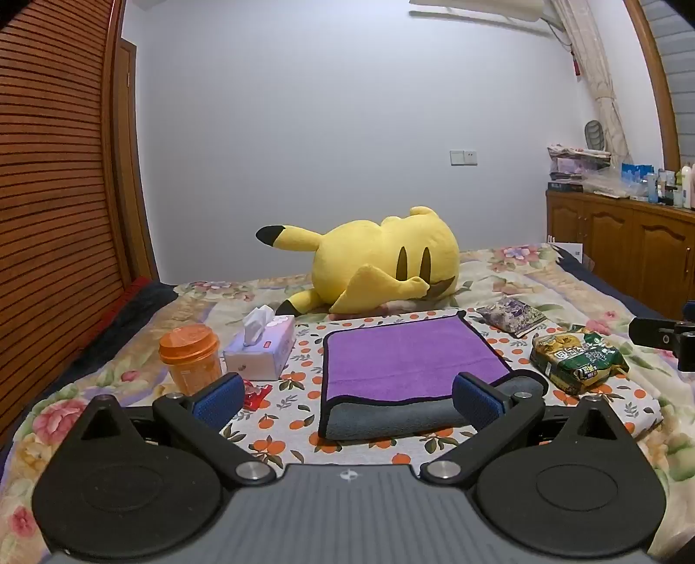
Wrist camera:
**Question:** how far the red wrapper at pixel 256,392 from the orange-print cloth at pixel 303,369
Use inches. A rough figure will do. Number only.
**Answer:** 4

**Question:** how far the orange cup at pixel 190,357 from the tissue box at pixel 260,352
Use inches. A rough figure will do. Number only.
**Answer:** 6

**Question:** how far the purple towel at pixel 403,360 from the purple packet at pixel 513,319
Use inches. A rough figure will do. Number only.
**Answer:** 10

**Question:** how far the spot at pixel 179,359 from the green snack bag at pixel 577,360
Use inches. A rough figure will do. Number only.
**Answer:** 22

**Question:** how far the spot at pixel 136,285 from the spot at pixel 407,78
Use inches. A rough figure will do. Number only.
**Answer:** 70

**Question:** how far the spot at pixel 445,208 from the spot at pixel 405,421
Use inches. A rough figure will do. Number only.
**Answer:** 67

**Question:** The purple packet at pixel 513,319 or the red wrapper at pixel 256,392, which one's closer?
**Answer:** red wrapper

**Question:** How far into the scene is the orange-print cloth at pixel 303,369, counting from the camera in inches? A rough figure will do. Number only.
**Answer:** 22

